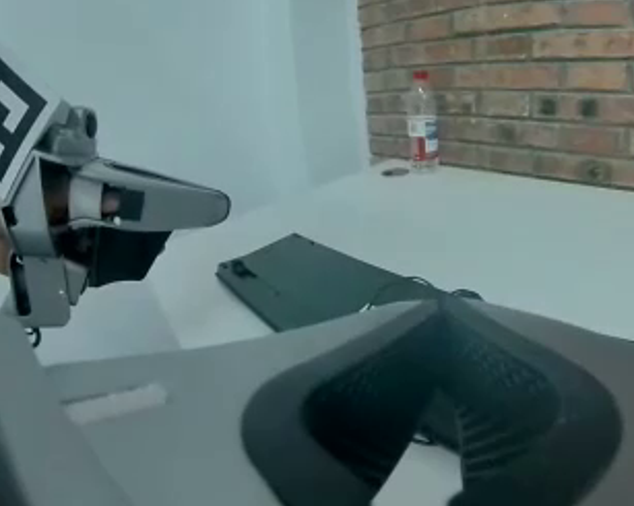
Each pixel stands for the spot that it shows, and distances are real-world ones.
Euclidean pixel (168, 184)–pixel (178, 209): 0.6 inches.
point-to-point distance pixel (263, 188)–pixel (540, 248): 28.4 inches.
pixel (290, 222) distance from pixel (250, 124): 15.4 inches.
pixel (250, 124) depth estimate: 31.6 inches.
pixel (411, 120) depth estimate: 23.1 inches.
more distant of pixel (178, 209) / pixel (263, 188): Pixel (263, 188).
